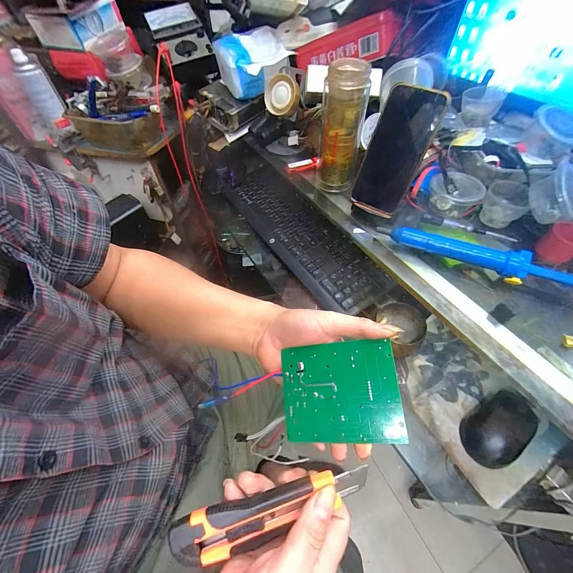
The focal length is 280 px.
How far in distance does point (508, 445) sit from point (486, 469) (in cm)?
4.3

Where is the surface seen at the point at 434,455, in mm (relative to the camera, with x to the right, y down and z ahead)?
(199, 228, 376)

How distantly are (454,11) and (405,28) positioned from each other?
77mm

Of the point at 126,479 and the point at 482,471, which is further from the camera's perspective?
the point at 482,471

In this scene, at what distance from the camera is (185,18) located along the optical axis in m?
0.618

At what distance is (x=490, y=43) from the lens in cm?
47.8

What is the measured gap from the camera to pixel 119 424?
0.927ft

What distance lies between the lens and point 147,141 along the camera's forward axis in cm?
58.4

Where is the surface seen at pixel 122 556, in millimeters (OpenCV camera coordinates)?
(-155, 255, 264)

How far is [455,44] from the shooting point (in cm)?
50.3

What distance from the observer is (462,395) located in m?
0.416

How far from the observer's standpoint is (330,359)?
28.4 cm

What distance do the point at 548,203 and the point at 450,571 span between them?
1.060 metres

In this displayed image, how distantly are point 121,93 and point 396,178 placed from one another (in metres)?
0.563

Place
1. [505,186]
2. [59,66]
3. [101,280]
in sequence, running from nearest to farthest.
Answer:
1. [101,280]
2. [505,186]
3. [59,66]

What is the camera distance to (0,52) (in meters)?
0.526

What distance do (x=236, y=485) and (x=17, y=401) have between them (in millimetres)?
184

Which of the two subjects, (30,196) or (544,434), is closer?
(30,196)

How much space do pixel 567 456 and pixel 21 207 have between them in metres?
0.663

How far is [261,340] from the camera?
1.021 ft

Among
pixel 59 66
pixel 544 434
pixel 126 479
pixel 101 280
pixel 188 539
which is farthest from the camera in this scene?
pixel 59 66

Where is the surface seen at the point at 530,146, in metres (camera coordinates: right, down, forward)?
(0.400, -0.229, 0.457)
